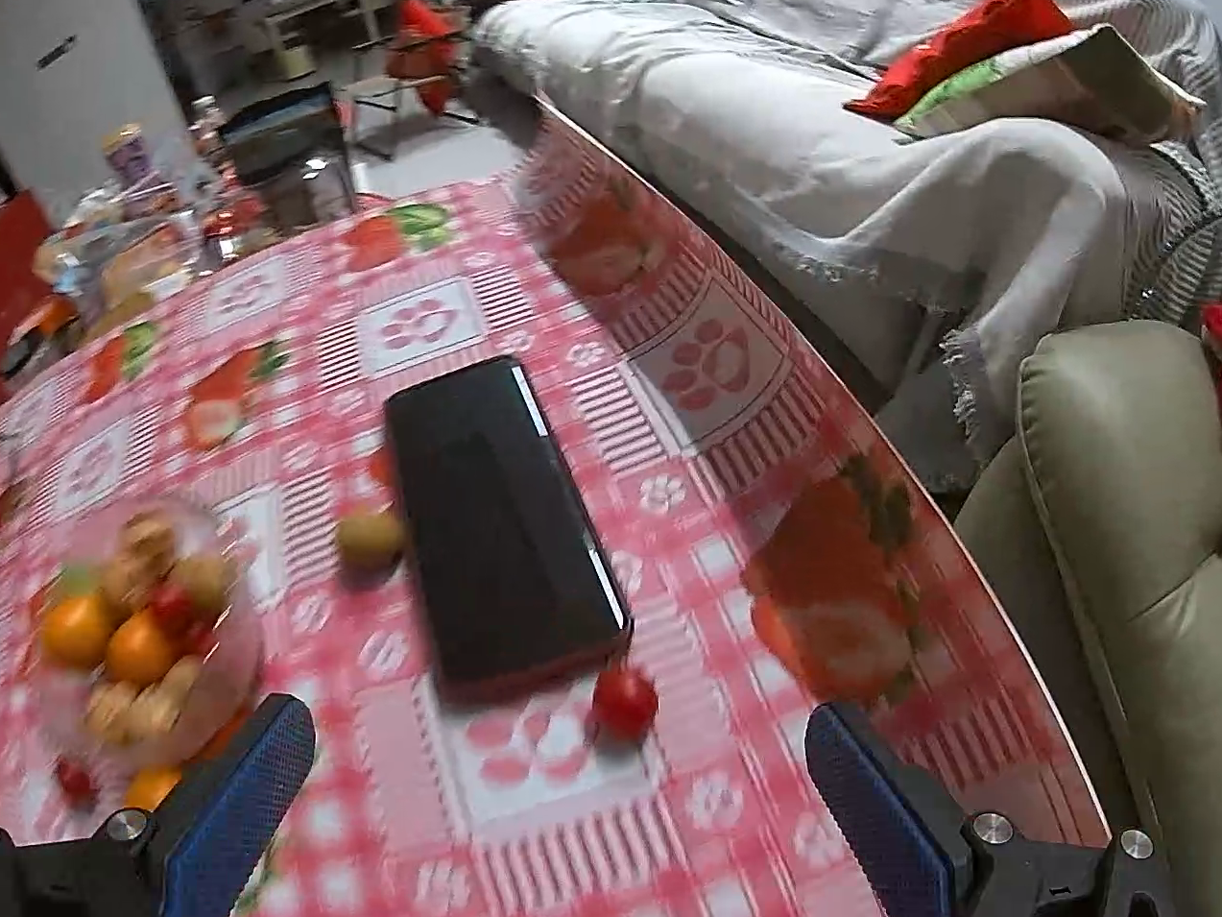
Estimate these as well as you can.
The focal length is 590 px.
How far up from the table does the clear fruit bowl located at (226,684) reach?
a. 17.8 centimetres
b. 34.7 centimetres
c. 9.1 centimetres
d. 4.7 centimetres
d
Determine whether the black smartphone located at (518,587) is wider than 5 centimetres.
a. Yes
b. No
a
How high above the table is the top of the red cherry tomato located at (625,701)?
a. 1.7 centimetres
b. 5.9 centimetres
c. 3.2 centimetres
a
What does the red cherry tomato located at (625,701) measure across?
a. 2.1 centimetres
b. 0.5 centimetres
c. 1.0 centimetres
a
